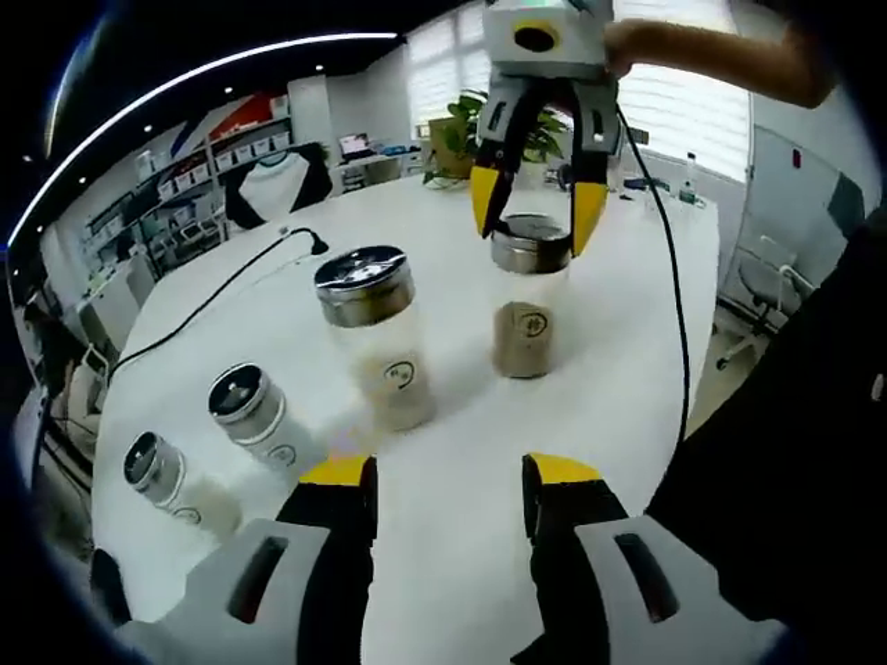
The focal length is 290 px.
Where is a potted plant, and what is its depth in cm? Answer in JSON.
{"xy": [453, 135], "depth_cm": 76.6}
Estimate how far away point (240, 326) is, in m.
0.334
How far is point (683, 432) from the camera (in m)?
0.165
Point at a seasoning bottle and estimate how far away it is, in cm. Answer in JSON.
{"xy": [365, 284], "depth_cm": 13.1}
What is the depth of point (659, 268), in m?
0.387
